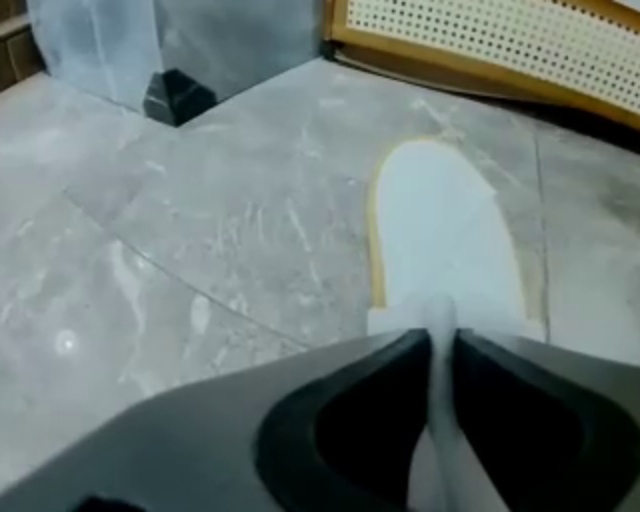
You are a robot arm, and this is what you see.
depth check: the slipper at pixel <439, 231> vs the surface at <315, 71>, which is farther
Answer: the surface at <315, 71>
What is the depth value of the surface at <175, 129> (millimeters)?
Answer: 312 millimeters
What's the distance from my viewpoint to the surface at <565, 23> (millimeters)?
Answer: 203 millimeters
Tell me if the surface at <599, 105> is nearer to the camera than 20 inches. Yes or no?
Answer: yes
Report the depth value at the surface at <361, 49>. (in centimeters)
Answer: 38 centimeters
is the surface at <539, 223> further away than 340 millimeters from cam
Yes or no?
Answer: no
